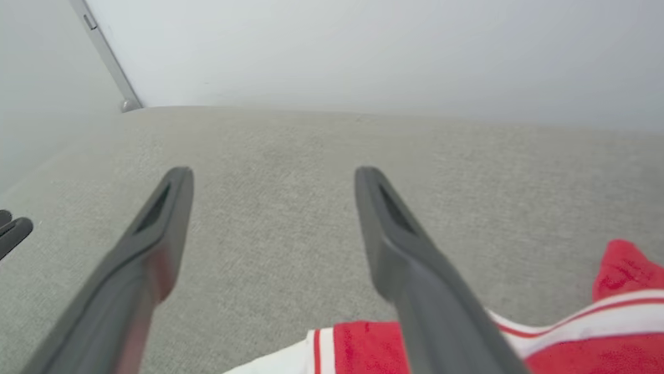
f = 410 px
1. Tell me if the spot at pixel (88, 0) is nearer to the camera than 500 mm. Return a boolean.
False
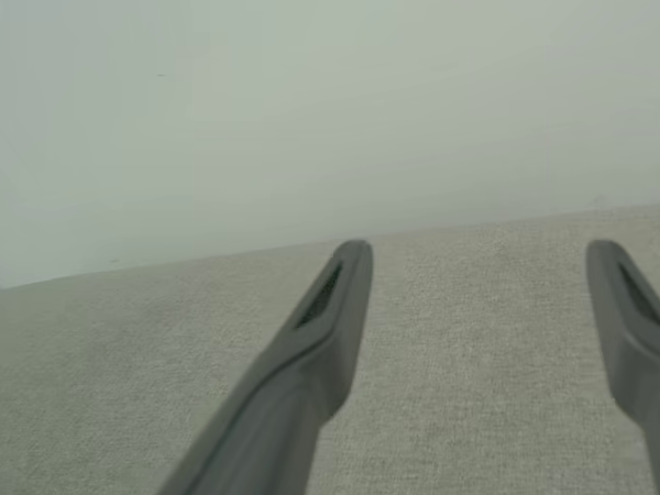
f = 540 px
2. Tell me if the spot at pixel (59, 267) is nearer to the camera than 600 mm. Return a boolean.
False
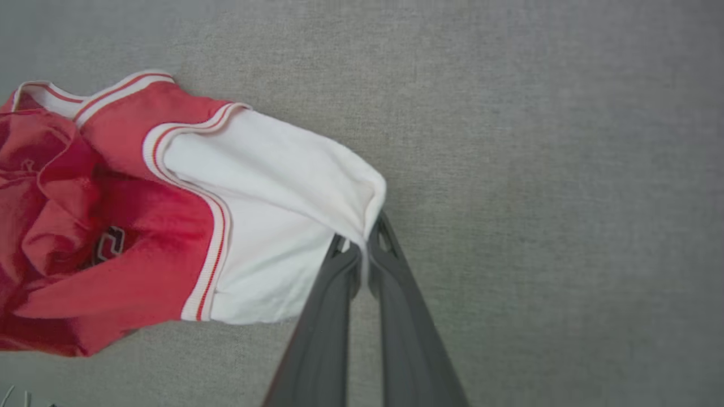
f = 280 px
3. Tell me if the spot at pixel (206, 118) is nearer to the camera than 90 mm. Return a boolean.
False
